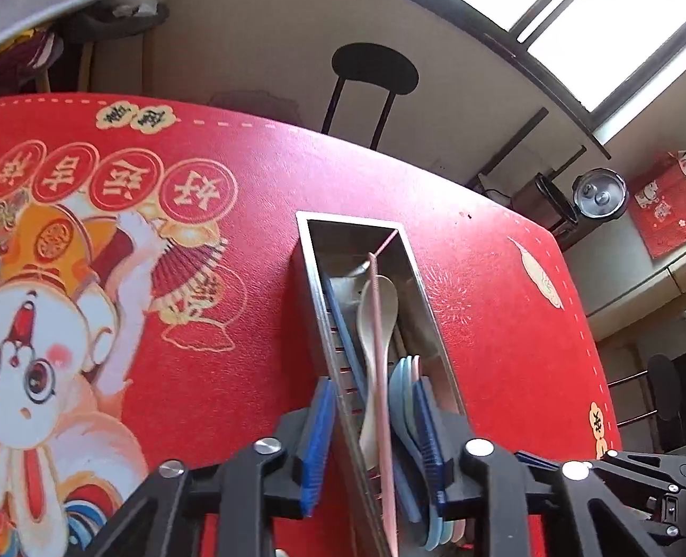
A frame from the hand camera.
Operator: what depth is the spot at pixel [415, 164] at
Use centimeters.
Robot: About 127.7 cm.
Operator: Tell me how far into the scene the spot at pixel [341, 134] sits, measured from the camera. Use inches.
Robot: About 44.2 in.
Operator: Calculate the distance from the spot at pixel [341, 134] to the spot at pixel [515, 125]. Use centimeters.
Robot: About 70.0 cm.
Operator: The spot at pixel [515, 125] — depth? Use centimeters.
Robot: About 108.1 cm.
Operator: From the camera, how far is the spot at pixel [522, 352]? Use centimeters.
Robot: About 32.7 cm.
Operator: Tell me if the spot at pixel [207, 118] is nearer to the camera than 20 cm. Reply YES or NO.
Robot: NO.
